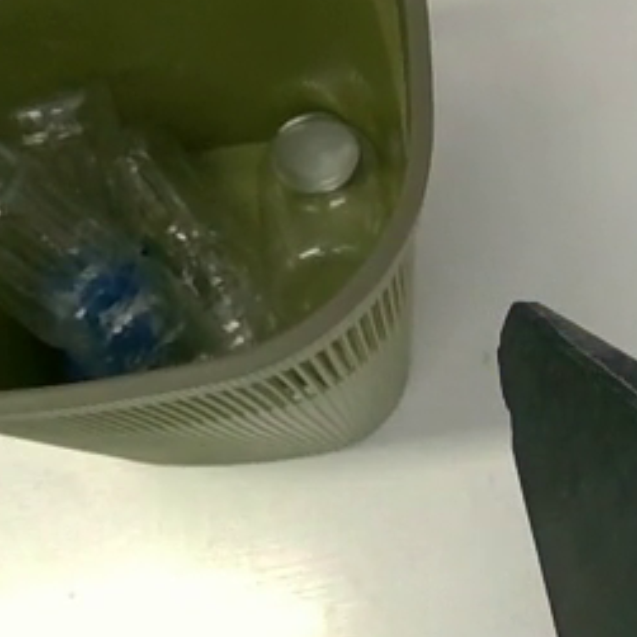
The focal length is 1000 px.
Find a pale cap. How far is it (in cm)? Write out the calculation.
Location: (308, 153)
Opposite edges: (272, 153), (361, 153)
Span in the image = 361 - 272 = 89 px
True span: about 5.3 cm
Depth = focal length * true span / span in the image = 1000 * 5.3 / 89 = 59.6 cm
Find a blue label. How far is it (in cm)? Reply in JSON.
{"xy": [79, 275], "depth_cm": 50.0}
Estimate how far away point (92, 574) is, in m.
0.566
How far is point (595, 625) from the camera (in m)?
0.108
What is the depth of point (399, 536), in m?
0.540
